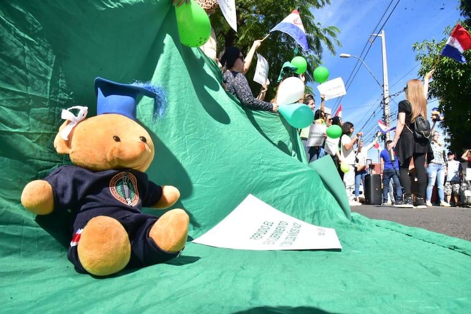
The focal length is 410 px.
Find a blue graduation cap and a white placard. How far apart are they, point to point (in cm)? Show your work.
Blue graduation cap: at (127, 98), depth: about 77.2 cm
White placard: at (267, 231), depth: about 87.5 cm
Offset across the image: about 38.5 cm
Depth offset = 87.5 - 77.2 = 10.3 cm
Total distance = sqrt(offset across the image^2 + depth offset^2) = sqrt(38.5^2 + 10.3^2) = 39.9 cm
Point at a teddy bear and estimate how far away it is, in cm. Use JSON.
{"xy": [111, 187], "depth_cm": 70.4}
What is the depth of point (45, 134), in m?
0.734
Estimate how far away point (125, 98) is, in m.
0.769
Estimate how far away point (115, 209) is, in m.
0.688
